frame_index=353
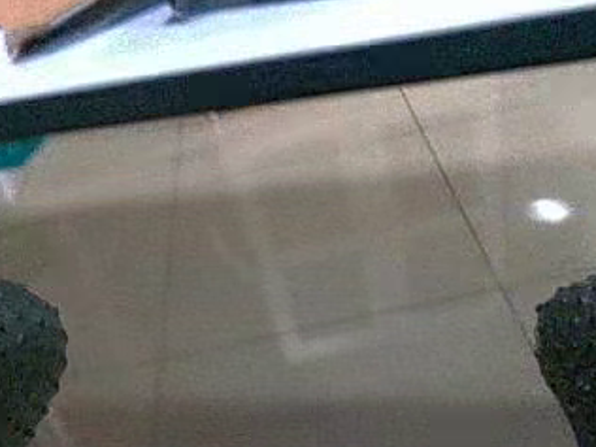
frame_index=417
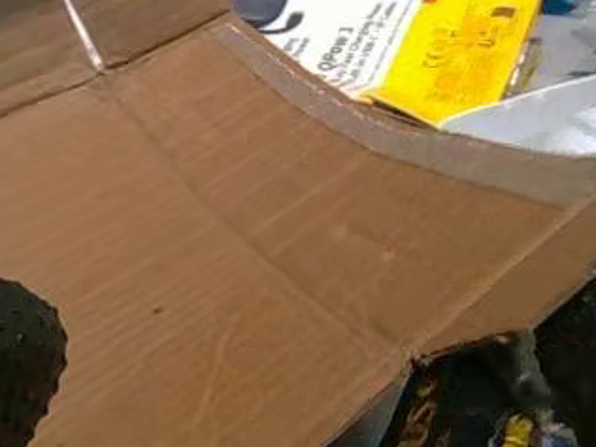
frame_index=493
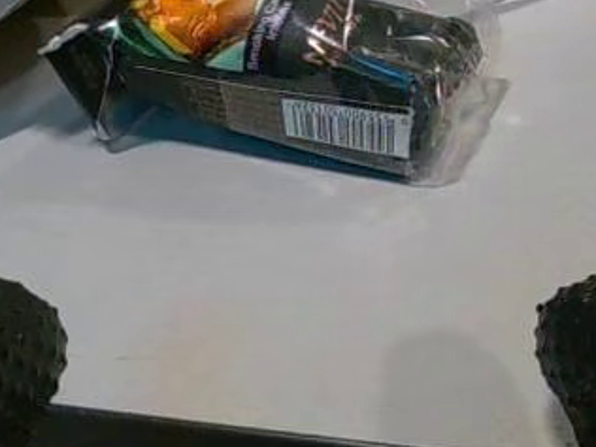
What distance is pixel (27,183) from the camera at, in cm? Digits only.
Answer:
21.8
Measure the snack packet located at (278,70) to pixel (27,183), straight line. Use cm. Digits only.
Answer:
8.5
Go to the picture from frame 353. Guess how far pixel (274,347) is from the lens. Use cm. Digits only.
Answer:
111.2
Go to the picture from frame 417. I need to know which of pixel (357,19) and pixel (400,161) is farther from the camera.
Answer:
pixel (357,19)
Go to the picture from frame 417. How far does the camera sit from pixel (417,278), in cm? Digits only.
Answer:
14.4
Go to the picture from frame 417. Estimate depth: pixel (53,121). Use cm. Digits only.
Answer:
23.4
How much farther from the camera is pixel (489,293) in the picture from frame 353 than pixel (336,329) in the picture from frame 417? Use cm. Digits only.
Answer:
95.2
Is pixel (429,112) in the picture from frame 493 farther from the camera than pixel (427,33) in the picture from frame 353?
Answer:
no
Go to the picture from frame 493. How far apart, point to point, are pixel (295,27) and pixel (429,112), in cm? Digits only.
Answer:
3.7
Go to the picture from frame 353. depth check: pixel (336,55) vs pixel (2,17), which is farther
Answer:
pixel (2,17)
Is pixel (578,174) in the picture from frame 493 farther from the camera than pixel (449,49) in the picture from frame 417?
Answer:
no
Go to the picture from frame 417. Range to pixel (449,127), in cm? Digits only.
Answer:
20.4
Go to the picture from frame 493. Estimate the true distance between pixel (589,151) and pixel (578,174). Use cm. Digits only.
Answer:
0.9
